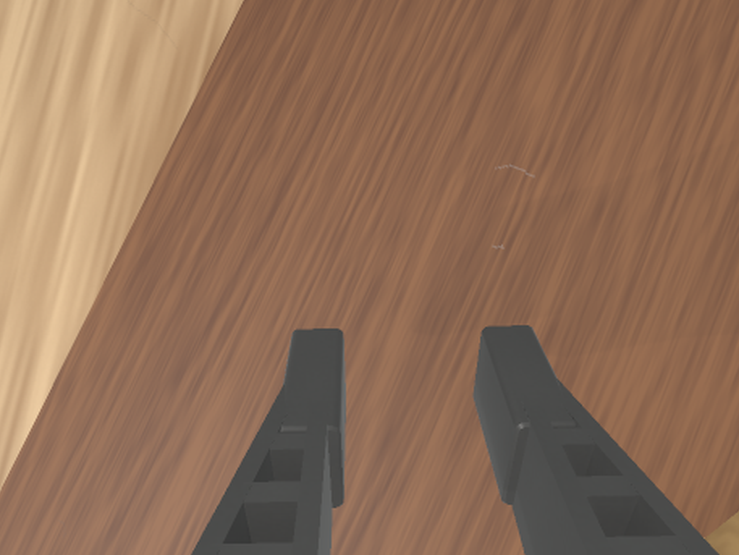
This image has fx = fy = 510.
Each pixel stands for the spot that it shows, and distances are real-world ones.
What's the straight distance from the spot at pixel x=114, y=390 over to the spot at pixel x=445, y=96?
11.1 centimetres

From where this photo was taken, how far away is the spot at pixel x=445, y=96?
12.8 centimetres

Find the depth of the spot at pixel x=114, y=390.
12.8 centimetres

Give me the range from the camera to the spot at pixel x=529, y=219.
12.2 centimetres

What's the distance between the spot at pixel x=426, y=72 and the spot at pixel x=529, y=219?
4.6 centimetres

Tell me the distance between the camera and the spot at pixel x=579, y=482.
6.8 centimetres

